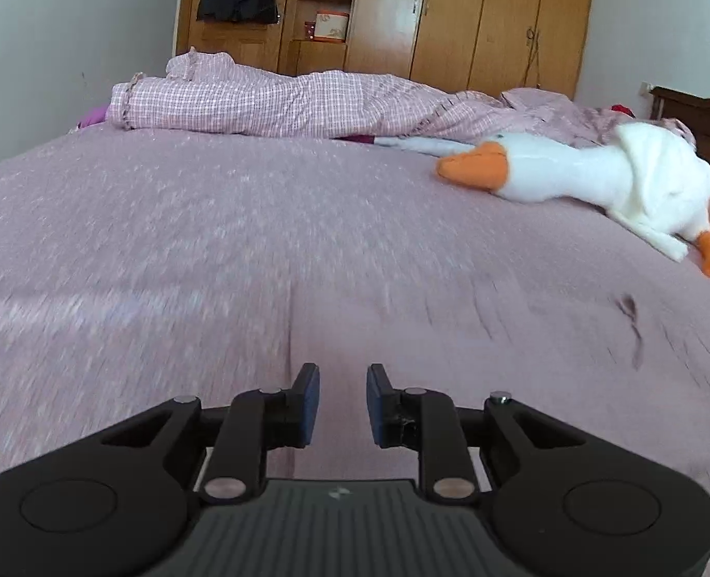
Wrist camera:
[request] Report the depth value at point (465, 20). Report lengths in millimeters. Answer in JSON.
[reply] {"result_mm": 2046}
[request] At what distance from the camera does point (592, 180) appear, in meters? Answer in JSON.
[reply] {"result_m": 0.653}
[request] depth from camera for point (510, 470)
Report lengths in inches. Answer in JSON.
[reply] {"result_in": 2.7}
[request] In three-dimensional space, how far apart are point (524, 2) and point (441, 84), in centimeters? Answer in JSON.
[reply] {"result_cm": 91.6}
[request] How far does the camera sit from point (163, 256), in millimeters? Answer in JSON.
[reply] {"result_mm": 300}
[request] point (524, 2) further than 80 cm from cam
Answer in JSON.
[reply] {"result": true}
